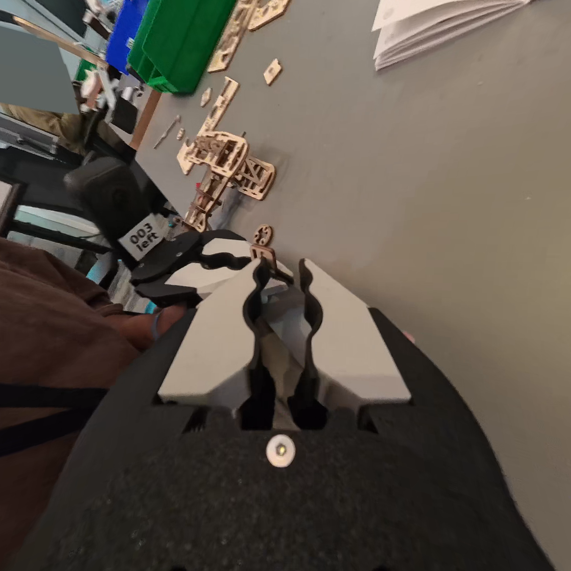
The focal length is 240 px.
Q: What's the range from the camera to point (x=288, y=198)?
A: Roughly 23.7 centimetres
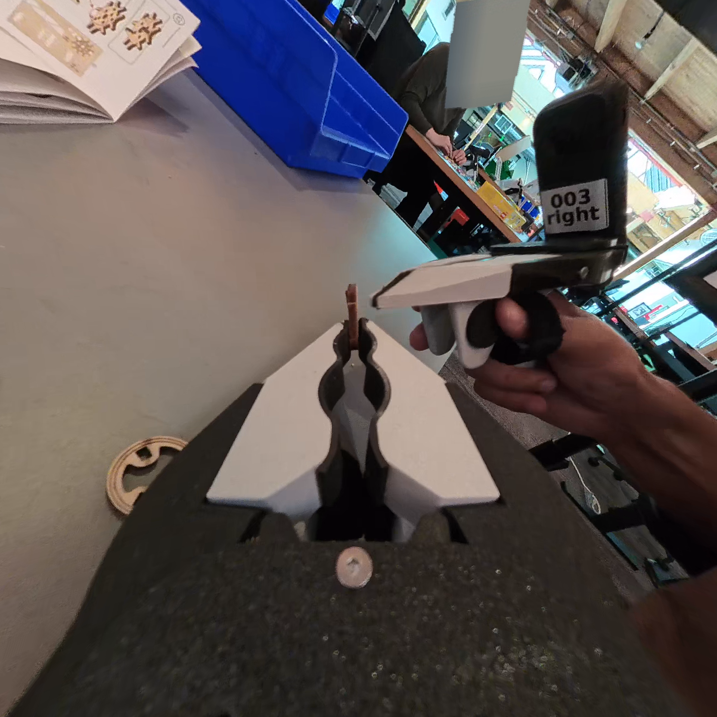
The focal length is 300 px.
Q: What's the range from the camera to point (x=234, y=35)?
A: Roughly 28.2 centimetres
